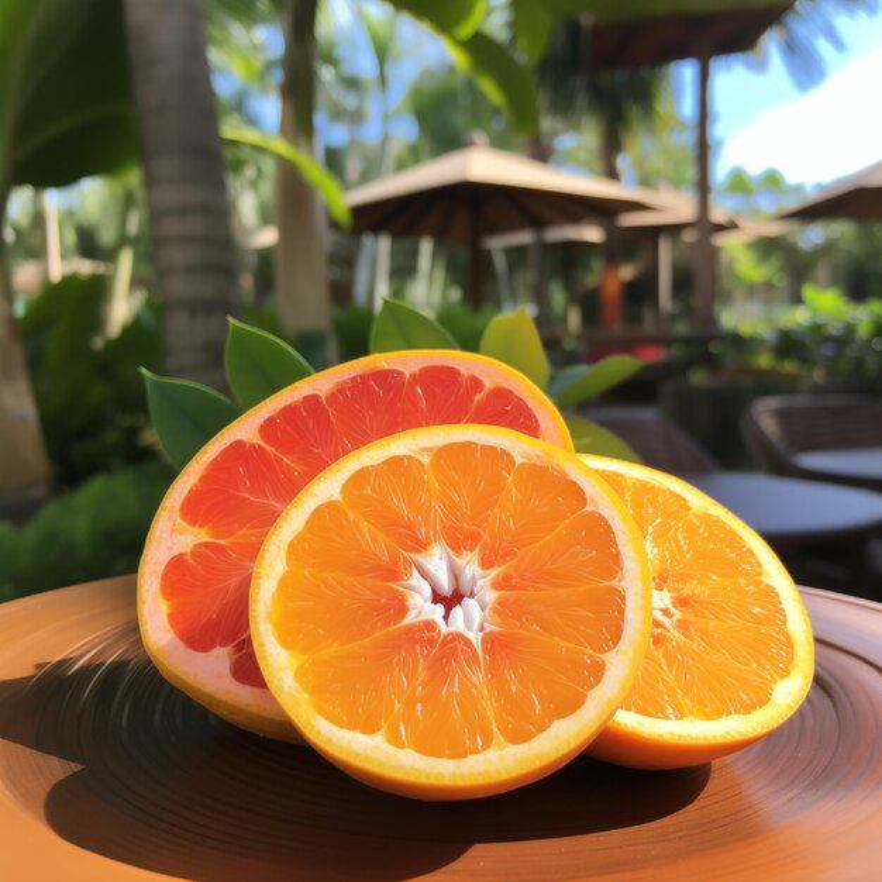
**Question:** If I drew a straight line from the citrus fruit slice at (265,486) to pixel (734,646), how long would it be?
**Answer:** About 3.9 inches.

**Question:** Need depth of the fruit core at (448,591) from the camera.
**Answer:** About 10.4 inches.

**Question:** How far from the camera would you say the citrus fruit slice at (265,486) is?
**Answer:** About 10.7 inches.

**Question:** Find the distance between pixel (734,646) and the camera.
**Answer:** About 10.6 inches.

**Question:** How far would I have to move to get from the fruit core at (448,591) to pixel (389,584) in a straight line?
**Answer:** About 0.5 inches.

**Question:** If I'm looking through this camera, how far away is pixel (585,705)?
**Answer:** About 10.2 inches.

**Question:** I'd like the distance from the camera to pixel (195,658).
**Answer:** About 10.5 inches.

